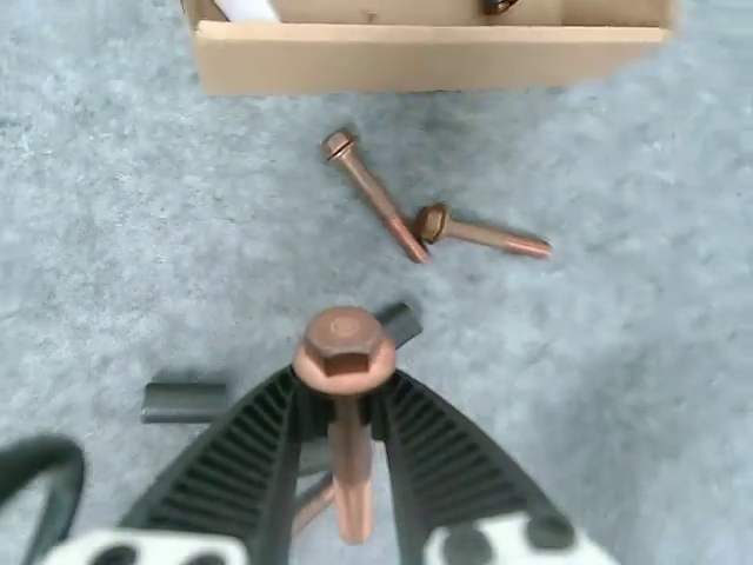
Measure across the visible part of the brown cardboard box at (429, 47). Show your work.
Physical size ≈ 18.5 cm
Edge pixels: (194, 47), (657, 47)
Size in pixels = 657 - 194 = 463 px
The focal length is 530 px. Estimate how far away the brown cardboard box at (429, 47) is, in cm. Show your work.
Distance from the camera = focal length · physical size / size in pixels = 530 · 18.5 / 463 = 21.2 cm
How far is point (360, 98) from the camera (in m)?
0.258
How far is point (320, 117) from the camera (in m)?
0.254
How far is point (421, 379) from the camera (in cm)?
27.7
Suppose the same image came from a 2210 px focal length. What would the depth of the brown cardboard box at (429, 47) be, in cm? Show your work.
Distance from the camera = focal length · physical size / size in pixels = 2210 · 18.5 / 463 = 88.3 cm
